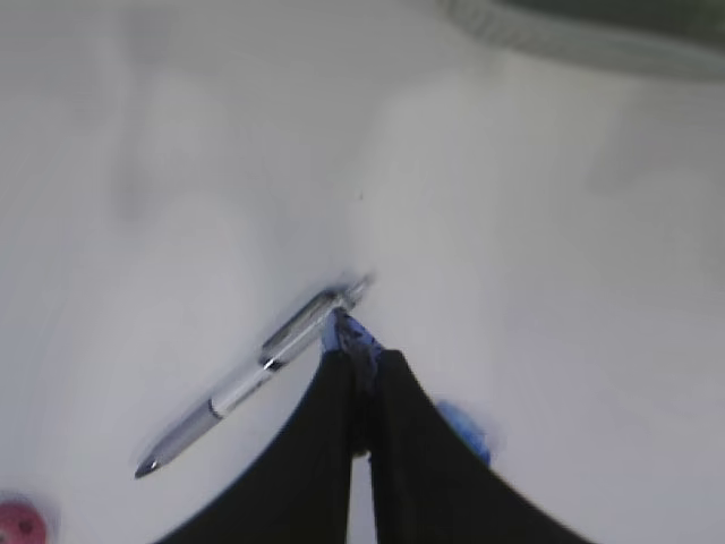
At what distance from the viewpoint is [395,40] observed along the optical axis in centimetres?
24.9

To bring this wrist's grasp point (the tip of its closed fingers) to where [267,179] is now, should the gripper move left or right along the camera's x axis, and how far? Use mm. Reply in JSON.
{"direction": "left", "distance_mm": 44}

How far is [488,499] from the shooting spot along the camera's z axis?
6.8 cm

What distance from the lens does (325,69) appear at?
25.3 centimetres

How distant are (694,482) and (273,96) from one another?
277 millimetres

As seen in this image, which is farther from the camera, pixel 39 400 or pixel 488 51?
pixel 39 400

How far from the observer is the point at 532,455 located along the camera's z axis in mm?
279

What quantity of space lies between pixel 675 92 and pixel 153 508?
0.32 metres

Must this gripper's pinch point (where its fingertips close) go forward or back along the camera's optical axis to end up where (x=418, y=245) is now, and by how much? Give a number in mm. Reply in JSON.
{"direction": "forward", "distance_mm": 143}

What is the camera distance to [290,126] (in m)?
0.26

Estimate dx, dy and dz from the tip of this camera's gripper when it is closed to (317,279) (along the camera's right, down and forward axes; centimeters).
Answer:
(-2.1, -1.2, 14.8)

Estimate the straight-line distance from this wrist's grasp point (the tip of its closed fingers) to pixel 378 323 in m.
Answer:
0.15

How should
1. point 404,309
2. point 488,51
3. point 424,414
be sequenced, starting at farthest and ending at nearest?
point 404,309 → point 488,51 → point 424,414

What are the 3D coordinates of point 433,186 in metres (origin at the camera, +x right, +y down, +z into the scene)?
(0.032, -0.030, 0.260)

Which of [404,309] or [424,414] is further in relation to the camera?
[404,309]

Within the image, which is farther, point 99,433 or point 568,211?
point 99,433

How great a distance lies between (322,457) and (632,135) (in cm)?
22.9

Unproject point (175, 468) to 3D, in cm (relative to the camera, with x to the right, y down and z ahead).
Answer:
(-9.7, 11.2, 28.7)

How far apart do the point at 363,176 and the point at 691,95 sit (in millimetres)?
149

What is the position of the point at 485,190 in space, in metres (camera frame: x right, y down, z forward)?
(0.056, -0.028, 0.259)

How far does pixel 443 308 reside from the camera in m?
0.27

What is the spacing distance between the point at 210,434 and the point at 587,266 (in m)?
0.20

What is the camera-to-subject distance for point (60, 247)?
0.891ft

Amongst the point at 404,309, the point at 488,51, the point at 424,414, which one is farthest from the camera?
the point at 404,309

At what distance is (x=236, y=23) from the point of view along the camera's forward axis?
251mm

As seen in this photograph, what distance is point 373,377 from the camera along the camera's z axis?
0.11m

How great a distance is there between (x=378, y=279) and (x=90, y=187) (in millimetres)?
144
